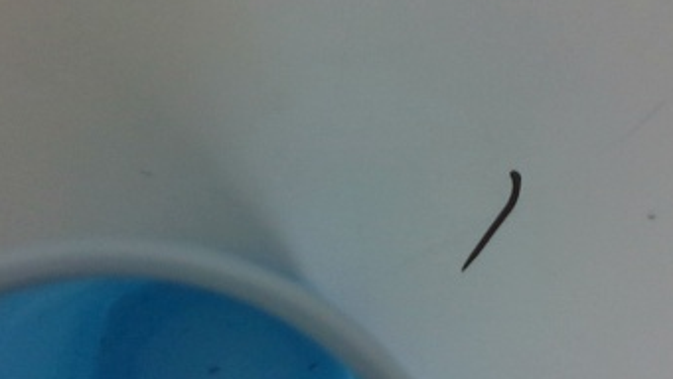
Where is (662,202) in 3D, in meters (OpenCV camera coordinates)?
(0.061, 0.002, 0.166)

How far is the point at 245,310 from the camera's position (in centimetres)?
16.7

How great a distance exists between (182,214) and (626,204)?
83 mm

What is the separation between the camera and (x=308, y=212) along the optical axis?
0.168 metres

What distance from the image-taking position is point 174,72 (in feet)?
0.540

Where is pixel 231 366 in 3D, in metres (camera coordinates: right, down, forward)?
(-0.020, 0.034, 0.169)

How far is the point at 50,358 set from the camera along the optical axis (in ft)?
0.550

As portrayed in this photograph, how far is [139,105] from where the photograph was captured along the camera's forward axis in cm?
16.6

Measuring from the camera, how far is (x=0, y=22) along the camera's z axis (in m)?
0.164

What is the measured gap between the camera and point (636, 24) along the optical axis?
0.161 metres

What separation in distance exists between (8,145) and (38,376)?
0.043 meters

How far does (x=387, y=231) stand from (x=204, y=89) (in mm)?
43

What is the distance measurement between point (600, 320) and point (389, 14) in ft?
0.232

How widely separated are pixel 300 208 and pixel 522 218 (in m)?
0.042

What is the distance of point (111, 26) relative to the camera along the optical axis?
0.163m

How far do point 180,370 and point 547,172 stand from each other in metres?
0.078

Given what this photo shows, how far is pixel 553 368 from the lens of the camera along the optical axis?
17.2 cm

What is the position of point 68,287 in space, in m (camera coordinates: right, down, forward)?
(-0.049, 0.018, 0.166)
